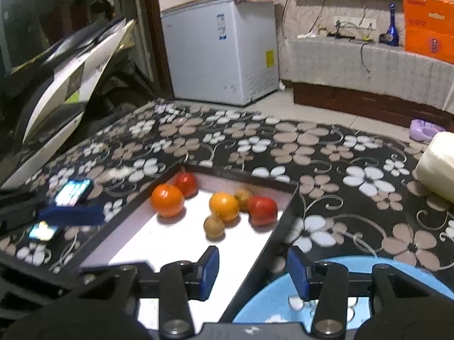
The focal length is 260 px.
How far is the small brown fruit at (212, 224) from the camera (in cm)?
27.1
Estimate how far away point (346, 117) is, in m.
1.64
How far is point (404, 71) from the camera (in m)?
1.26
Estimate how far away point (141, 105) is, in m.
1.37
